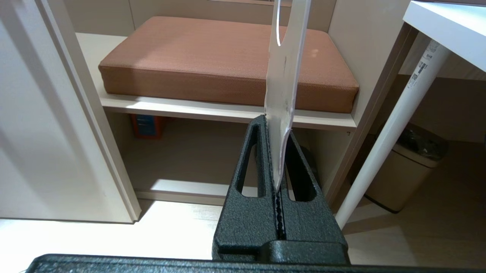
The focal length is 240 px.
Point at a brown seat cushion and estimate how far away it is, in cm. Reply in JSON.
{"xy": [186, 59], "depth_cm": 67.0}
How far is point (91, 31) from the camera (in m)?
1.015
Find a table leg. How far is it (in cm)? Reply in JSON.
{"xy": [436, 53], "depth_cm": 43.4}
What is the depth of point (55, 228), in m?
0.821
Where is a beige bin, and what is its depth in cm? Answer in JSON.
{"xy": [407, 167], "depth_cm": 81.4}
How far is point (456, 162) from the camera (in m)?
1.162
